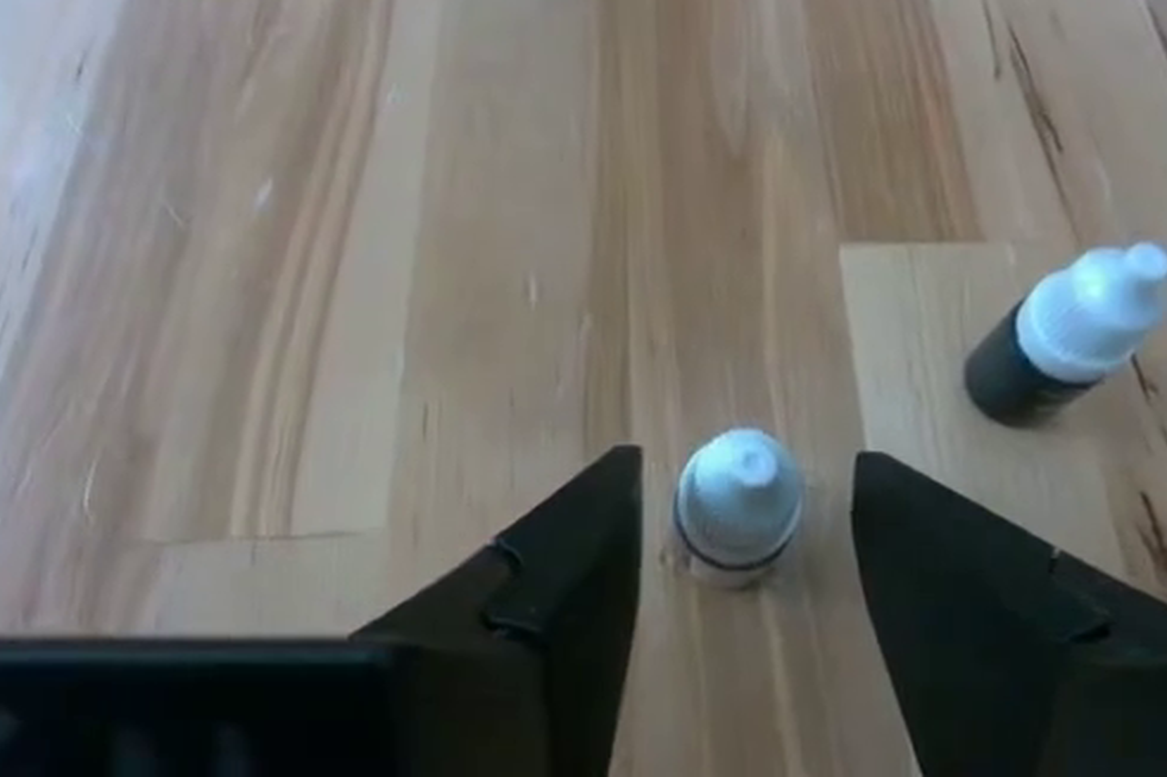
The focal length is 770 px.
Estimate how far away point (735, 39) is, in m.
0.183
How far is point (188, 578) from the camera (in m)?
0.133
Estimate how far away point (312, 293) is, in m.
0.154
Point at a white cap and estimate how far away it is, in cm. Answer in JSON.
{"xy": [1096, 305], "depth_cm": 11.3}
